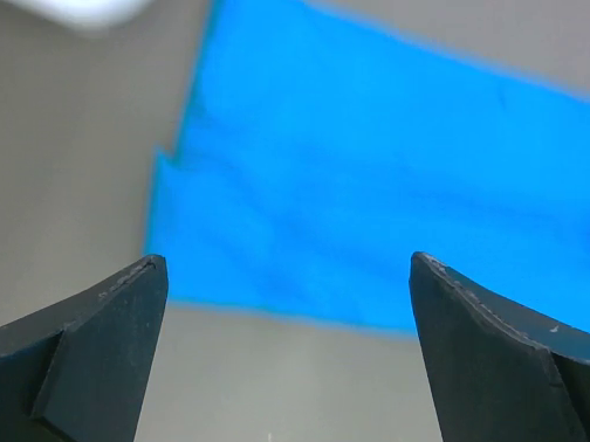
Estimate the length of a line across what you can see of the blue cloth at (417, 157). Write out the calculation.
Real size ≈ 22.7 cm
Edge pixels: (392, 330), (434, 50)
Size in the image = √((434 - 392)² + (330 - 50)²) = 283 px
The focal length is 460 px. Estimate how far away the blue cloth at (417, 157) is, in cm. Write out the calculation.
Distance = focal length × real size / size in the image = 460 × 22.7 / 283 = 36.9 cm
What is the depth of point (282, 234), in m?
0.325
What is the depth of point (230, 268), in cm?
31.3
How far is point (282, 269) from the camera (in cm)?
32.2
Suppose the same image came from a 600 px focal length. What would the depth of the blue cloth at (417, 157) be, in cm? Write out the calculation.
Distance = focal length × real size / size in the image = 600 × 22.7 / 283 = 48.1 cm
